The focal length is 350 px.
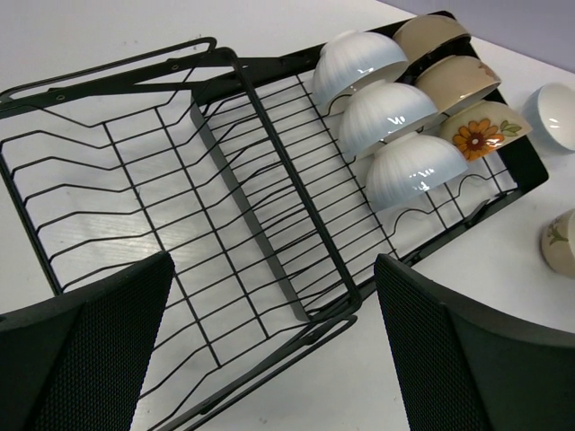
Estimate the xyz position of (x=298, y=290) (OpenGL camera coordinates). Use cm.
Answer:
(1.5, -8.6, -41.8)

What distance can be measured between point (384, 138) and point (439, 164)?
0.06 meters

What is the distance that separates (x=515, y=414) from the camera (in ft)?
0.20

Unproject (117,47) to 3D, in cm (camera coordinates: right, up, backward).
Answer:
(-20.3, 20.5, -41.7)

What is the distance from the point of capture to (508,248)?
52.8 centimetres

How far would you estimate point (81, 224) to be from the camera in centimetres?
36.9

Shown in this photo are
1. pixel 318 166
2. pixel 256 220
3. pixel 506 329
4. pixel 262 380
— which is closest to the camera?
pixel 506 329

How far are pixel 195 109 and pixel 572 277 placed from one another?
58.5cm

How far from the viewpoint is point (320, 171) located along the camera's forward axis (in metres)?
0.45

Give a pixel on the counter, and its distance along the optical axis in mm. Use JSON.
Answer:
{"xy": [502, 269], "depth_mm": 516}

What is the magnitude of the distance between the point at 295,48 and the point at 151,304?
457mm

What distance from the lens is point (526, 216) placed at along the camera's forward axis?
1.810ft

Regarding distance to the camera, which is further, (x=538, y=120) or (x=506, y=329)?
(x=538, y=120)

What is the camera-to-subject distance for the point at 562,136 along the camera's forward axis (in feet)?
1.90

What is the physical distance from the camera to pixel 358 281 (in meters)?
0.44

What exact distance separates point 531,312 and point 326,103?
0.43 m

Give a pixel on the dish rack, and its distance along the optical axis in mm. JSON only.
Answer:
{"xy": [296, 180], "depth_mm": 315}

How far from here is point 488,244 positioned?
519mm
